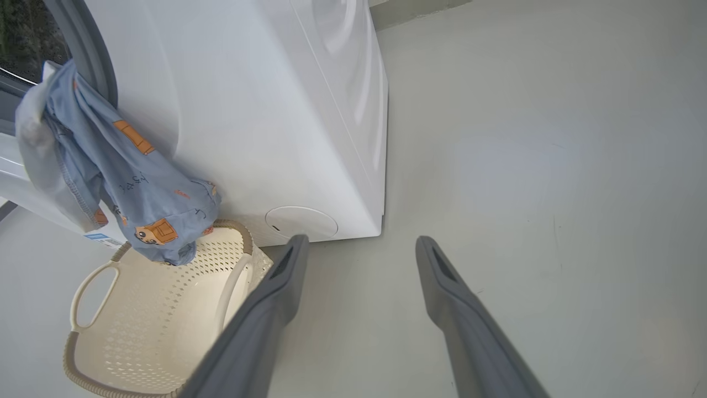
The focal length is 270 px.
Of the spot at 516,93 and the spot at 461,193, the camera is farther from the spot at 516,93.
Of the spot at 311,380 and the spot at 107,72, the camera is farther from the spot at 311,380.
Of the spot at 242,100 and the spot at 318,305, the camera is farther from the spot at 318,305.
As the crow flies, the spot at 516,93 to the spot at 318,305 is 51.7 centimetres.
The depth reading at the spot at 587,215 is 34.7 centimetres.
